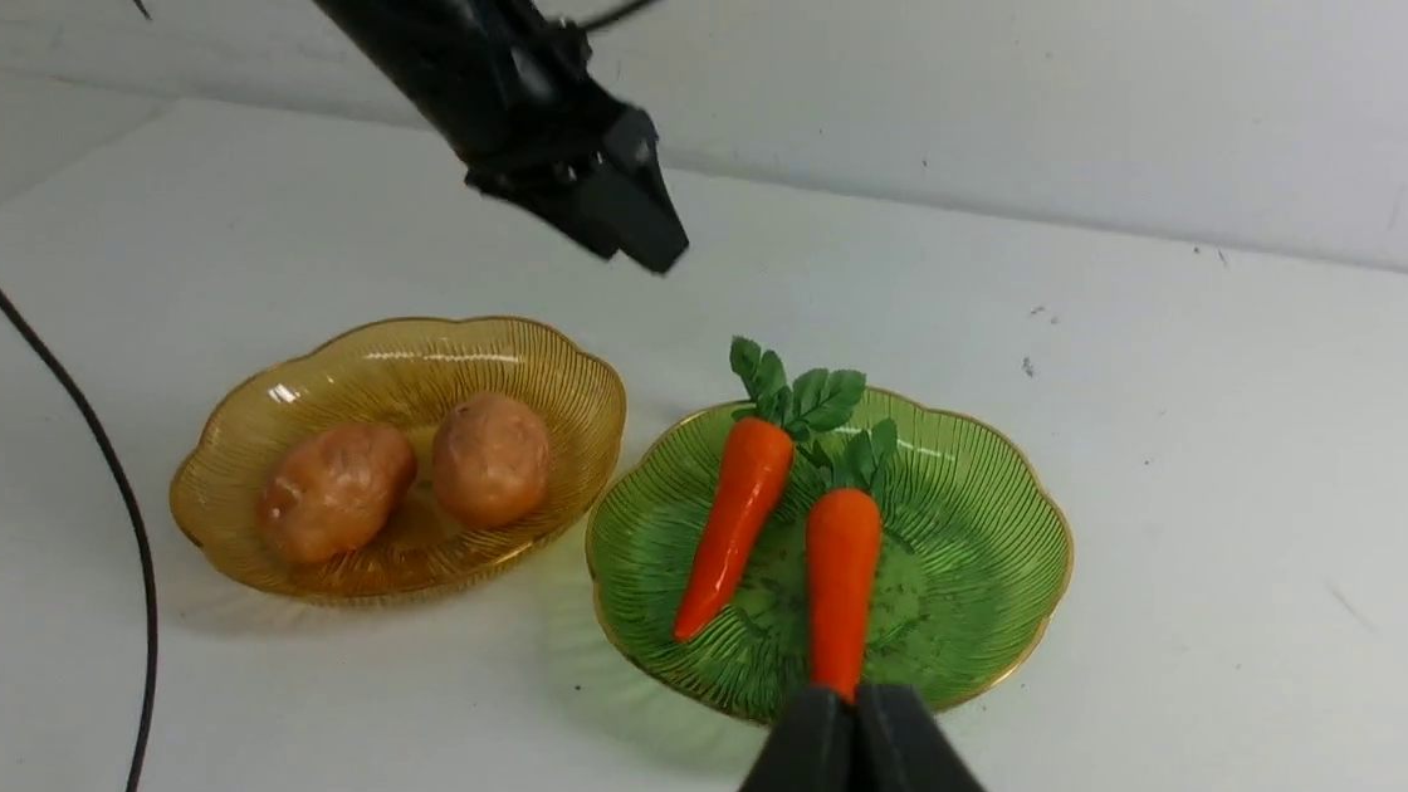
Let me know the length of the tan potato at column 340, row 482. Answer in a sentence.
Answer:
I'd guess 8.0 centimetres.
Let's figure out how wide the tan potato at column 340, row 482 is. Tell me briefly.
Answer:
5.7 centimetres or so.
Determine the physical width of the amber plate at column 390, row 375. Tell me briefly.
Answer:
Approximately 22.5 centimetres.
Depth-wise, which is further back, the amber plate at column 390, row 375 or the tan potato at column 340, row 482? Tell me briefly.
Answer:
Probably the amber plate.
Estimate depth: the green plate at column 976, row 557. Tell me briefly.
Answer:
Somewhere near 57.7 centimetres.
